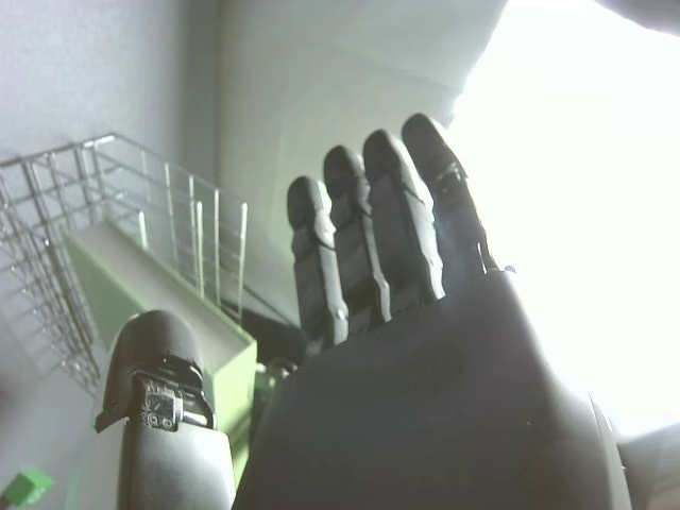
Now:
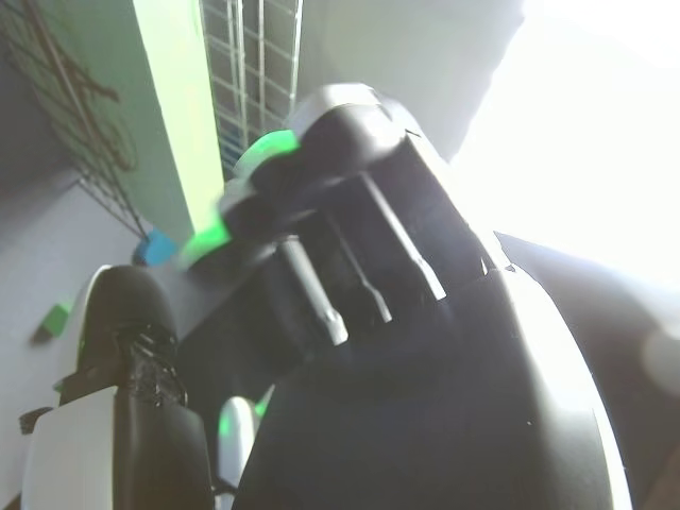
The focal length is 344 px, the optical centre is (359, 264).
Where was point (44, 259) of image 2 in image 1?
[17, 434]
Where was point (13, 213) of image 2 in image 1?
out of view
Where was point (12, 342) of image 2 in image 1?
out of view
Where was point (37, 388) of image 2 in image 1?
out of view
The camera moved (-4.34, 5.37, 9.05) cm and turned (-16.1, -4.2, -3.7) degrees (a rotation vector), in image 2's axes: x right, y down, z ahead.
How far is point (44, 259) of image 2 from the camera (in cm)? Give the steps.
Match in image 1: (17, 434)
Lens distortion: too large to triangulate
Depth by eye ≈ 32.4 cm
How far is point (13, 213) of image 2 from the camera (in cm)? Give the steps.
Match in image 1: out of view, so can't triangulate
Depth by eye ≈ 27.4 cm
